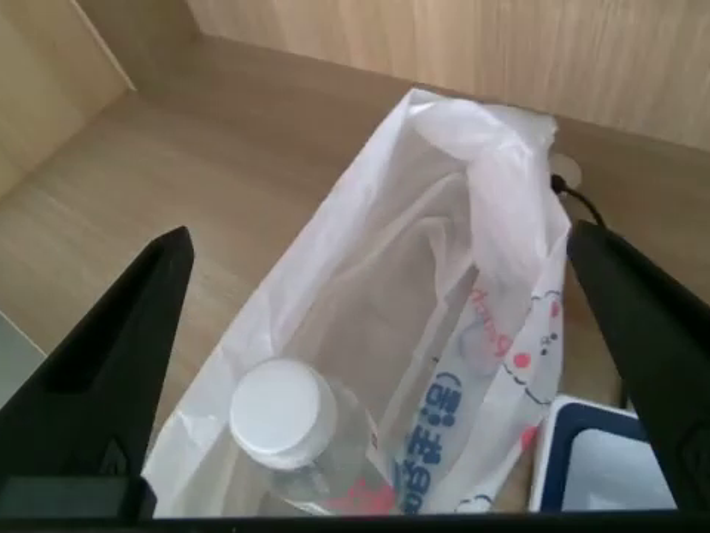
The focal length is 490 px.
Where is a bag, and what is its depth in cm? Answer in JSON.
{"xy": [406, 296], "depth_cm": 39.5}
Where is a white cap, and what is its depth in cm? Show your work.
Pixel: (284, 409)
Edges: (245, 376), (320, 452)
Size in pixels = √((320 − 245)² + (452 − 376)²) = 107 px
Real size ≈ 3.9 cm
Distance = focal length × real size ÷ size in pixels = 490 × 3.9 ÷ 107 = 17.9 cm
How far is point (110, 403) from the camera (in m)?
0.077
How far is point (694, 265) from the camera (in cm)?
36.5
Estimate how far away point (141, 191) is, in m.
0.560
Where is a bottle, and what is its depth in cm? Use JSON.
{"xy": [303, 431], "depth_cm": 16.5}
